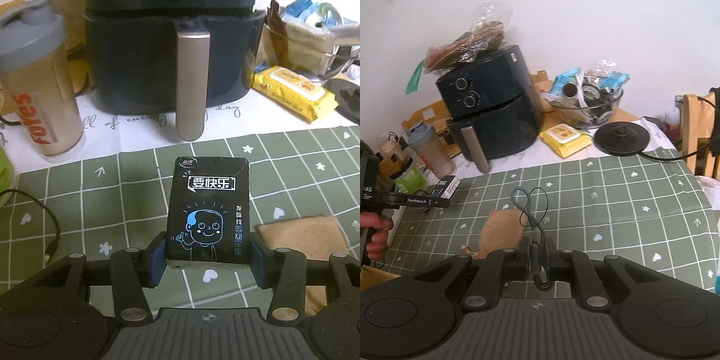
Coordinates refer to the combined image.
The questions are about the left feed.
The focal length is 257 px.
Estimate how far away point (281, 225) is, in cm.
27.0
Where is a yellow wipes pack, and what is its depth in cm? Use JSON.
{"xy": [294, 93], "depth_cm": 38.4}
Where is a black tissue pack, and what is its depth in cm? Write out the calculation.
Location: (209, 212)
Opposite edges: (168, 210), (249, 211)
Size in pixels = √((249 − 168)² + (211 − 210)²) = 81 px
Real size ≈ 4.7 cm
Depth = focal length × real size ÷ size in pixels = 257 × 4.7 ÷ 81 = 14.9 cm
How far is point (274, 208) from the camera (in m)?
0.29
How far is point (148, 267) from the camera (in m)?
0.10
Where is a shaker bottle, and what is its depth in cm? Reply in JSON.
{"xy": [38, 87], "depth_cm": 20.4}
